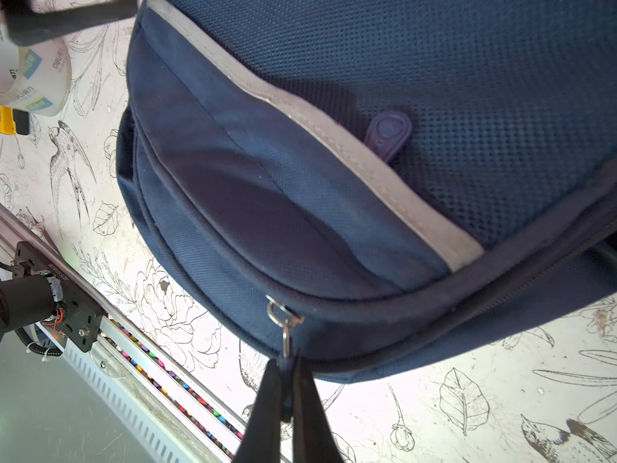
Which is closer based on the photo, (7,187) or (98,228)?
(98,228)

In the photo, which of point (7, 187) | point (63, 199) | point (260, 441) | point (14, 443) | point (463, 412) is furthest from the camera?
point (14, 443)

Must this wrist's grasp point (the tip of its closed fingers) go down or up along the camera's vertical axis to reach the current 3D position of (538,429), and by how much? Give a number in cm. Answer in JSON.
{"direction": "down", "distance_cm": 8.4}

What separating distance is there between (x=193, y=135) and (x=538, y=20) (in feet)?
0.431

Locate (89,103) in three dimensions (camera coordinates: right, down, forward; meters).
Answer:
(-0.285, -0.155, 0.310)

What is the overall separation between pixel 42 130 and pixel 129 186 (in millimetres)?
345

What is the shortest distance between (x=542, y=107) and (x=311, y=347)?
4.04 inches

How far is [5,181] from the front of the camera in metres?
0.383

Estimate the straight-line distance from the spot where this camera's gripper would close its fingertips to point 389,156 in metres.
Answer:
0.081

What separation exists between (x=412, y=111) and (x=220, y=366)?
29.7 cm

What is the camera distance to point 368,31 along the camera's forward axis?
9.8 centimetres

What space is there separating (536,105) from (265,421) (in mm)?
109

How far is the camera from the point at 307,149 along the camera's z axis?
92 millimetres

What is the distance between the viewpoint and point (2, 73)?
30.2cm

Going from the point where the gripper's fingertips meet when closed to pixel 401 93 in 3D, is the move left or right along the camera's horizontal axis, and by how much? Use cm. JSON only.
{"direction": "right", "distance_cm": 4.1}

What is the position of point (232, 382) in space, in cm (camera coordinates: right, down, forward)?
(-8.5, 15.5, 28.3)

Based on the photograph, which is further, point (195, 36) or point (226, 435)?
point (226, 435)

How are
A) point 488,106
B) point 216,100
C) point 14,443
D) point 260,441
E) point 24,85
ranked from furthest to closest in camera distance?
point 14,443
point 24,85
point 216,100
point 488,106
point 260,441

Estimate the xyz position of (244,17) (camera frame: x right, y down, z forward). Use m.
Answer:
(-0.032, -0.097, 0.122)

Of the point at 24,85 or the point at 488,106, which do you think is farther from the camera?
the point at 24,85

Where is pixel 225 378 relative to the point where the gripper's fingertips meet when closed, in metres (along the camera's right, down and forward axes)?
(-0.083, 0.104, 0.190)

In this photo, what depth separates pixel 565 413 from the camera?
20.2 centimetres

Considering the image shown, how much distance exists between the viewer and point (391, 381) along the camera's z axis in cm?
23.4

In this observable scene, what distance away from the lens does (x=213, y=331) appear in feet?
0.932

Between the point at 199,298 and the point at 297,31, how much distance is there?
0.432ft

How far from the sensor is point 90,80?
30.5 centimetres

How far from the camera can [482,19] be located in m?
0.085
